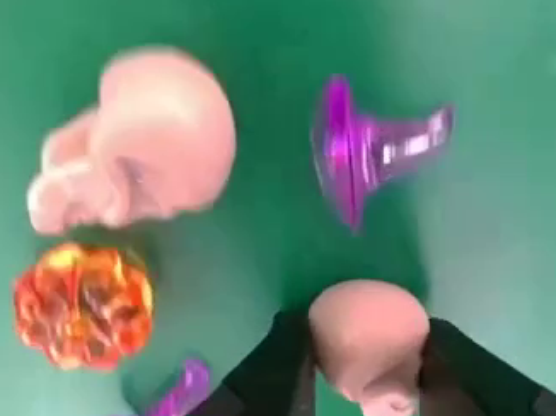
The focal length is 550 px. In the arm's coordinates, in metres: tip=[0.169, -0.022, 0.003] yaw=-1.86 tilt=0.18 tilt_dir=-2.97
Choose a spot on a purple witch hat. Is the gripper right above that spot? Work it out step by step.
Purple witch hat: pixel (370, 145)
Where the gripper would land: (364, 339)
Offset right in the image ≈ -0.002 m
Offset up in the image ≈ 0.042 m
Image right, in the arm's axes = (cos(yaw), sin(yaw)) = (cos(-1.86), sin(-1.86)) = (-0.285, -0.958)
Image up, in the arm's axes = (-sin(yaw), cos(yaw)) = (0.958, -0.285)
Move = offset right · image right + offset up · image up = -0.002 · (-0.285, -0.958) + 0.042 · (0.958, -0.285) = (0.041, -0.010) m
New position = tip + move = (0.169, -0.022) + (0.041, -0.010) = (0.210, -0.032) m
Length of the move = √(0.041² + (-0.010)²) = 0.042 m
Lined up (within 0.02 m)? 0.042 ≥ 0.02, so no
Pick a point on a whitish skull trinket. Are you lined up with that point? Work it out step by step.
Whitish skull trinket: pixel (367, 341)
Where the gripper would land: (364, 339)
Offset right in the image ≈ -0.003 m
Offset up in the image ≈ 0.014 m
Image right, in the arm's axes = (cos(yaw), sin(yaw)) = (cos(-1.86), sin(-1.86)) = (-0.285, -0.958)
Image up, in the arm's axes = (-sin(yaw), cos(yaw)) = (0.958, -0.285)
Move = offset right · image right + offset up · image up = -0.003 · (-0.285, -0.958) + 0.014 · (0.958, -0.285) = (0.014, -0.001) m
New position = tip + move = (0.169, -0.022) + (0.014, -0.001) = (0.183, -0.023) m
Length of the move = √(0.014² + (-0.001)²) = 0.014 m
Lined up (within 0.02 m)? 0.014 < 0.02, so yes
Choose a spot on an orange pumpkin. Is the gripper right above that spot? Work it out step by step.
Orange pumpkin: pixel (82, 302)
Where the gripper would land: (364, 339)
Offset right in the image ≈ -0.046 m
Offset up in the image ≈ 0.021 m
Image right, in the arm's axes = (cos(yaw), sin(yaw)) = (cos(-1.86), sin(-1.86)) = (-0.285, -0.958)
Image up, in the arm's axes = (-sin(yaw), cos(yaw)) = (0.958, -0.285)
Move = offset right · image right + offset up · image up = -0.046 · (-0.285, -0.958) + 0.021 · (0.958, -0.285) = (0.033, 0.038) m
New position = tip + move = (0.169, -0.022) + (0.033, 0.038) = (0.202, 0.016) m
Length of the move = √(0.033² + 0.038²) = 0.050 m
Lined up (within 0.02 m)? 0.050 ≥ 0.02, so no
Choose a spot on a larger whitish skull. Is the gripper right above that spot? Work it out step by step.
Larger whitish skull: pixel (142, 140)
Where the gripper would land: (364, 339)
Offset right in the image ≈ -0.034 m
Offset up in the image ≈ 0.045 m
Image right, in the arm's axes = (cos(yaw), sin(yaw)) = (cos(-1.86), sin(-1.86)) = (-0.285, -0.958)
Image up, in the arm's axes = (-sin(yaw), cos(yaw)) = (0.958, -0.285)
Move = offset right · image right + offset up · image up = -0.034 · (-0.285, -0.958) + 0.045 · (0.958, -0.285) = (0.053, 0.020) m
New position = tip + move = (0.169, -0.022) + (0.053, 0.020) = (0.222, -0.002) m
Length of the move = √(0.053² + 0.020²) = 0.057 m
Lined up (within 0.02 m)? 0.057 ≥ 0.02, so no
